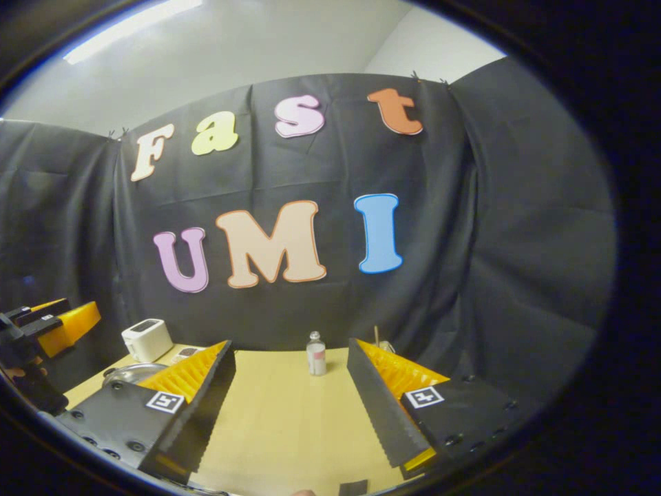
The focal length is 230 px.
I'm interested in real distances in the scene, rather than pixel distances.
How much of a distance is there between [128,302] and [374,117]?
1431 mm

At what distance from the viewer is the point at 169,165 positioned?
679mm

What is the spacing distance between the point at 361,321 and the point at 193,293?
0.67 metres

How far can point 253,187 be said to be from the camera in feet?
2.28

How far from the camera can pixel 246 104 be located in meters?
0.66

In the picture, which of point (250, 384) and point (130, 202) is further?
point (130, 202)

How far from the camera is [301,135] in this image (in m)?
0.71

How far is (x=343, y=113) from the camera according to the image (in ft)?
2.25

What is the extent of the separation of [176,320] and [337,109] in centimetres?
117.2

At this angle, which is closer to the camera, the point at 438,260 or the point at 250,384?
the point at 250,384

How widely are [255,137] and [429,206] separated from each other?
0.70 metres

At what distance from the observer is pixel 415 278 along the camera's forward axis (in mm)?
781

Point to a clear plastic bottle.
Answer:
(316, 355)

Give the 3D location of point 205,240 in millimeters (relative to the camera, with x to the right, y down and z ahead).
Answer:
(-447, -32, 705)

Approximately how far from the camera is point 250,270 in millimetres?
716

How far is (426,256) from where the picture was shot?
2.544ft

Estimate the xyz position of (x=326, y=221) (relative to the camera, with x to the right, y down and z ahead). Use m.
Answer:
(-0.011, -0.102, 0.745)
